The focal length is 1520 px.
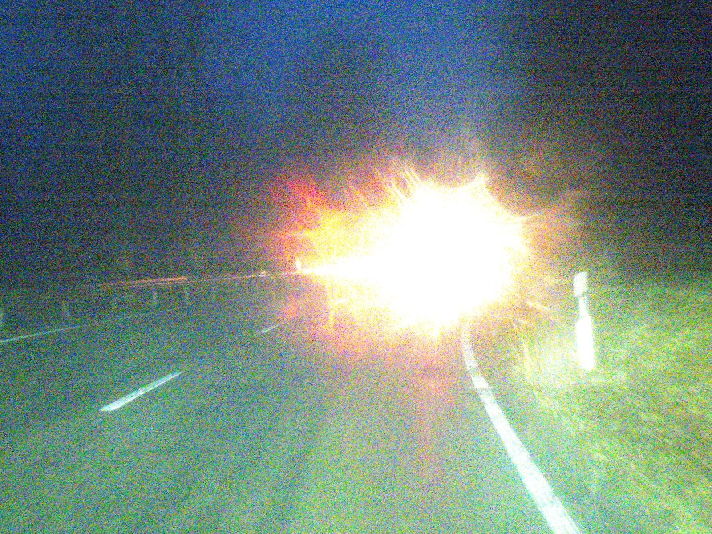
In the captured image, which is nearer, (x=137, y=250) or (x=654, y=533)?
(x=654, y=533)

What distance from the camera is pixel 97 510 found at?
8.86 meters

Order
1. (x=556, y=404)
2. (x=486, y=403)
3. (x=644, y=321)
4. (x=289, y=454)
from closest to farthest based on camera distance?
(x=289, y=454) → (x=556, y=404) → (x=486, y=403) → (x=644, y=321)

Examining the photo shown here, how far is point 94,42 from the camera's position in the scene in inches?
1824

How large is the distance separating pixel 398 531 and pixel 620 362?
28.9 ft

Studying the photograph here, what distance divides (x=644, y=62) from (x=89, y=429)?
25.4 m

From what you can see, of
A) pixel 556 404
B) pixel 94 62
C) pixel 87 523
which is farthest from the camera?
pixel 94 62

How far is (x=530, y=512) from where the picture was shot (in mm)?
9074

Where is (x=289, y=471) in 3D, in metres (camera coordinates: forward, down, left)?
(10.49, 1.40, 0.45)

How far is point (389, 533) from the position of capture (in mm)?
8015

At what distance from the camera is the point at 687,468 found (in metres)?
9.32

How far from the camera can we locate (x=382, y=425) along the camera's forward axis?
13052 mm

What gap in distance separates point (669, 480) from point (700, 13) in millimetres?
22013

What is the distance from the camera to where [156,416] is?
13.5m

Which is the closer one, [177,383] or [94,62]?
[177,383]

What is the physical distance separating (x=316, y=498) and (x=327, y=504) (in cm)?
8

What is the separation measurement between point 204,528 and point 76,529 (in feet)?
2.28

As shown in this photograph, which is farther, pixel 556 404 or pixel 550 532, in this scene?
pixel 556 404

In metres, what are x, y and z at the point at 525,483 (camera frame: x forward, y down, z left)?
(9.81, 1.38, -1.09)

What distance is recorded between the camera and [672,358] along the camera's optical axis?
15.0m

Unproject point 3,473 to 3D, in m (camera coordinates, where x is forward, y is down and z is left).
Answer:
(10.05, 1.35, 2.32)

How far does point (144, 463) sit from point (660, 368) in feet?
20.6

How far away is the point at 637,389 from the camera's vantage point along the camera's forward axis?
1383cm
